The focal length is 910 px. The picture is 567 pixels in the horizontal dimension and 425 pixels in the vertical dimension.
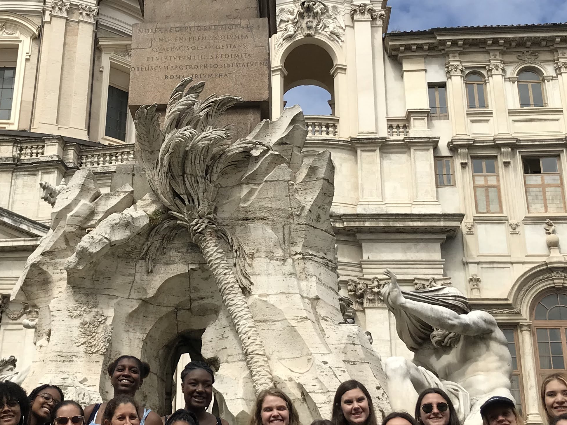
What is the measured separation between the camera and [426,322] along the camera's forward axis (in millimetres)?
8910

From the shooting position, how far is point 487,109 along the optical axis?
2816cm

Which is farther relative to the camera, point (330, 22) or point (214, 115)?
point (330, 22)

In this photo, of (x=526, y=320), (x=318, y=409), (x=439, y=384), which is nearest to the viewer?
(x=318, y=409)

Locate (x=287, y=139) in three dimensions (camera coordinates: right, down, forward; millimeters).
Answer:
(32, -664, 8308)

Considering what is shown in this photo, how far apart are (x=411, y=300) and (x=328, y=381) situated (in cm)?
193

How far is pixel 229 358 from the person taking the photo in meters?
7.73

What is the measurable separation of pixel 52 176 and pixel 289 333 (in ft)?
72.4

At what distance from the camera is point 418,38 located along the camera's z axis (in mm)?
28857

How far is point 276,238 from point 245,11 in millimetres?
2525

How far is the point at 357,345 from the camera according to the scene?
7893 millimetres

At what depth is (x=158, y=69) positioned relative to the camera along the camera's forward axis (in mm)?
8857

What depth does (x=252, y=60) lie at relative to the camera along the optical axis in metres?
8.85

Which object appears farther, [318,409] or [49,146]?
[49,146]

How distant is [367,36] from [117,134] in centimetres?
1199

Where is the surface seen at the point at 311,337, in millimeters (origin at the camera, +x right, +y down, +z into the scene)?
(228, 1036, 7588)

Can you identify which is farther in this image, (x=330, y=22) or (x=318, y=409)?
(x=330, y=22)

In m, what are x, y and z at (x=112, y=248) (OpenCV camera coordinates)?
(-1.52, 0.32, 7.94)

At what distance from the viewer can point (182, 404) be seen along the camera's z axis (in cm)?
1362

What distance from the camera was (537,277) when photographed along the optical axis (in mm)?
26017

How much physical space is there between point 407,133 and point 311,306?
20002 mm

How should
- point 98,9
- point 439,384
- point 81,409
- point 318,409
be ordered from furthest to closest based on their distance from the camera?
point 98,9 > point 439,384 > point 318,409 > point 81,409

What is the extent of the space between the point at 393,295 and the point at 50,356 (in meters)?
3.28
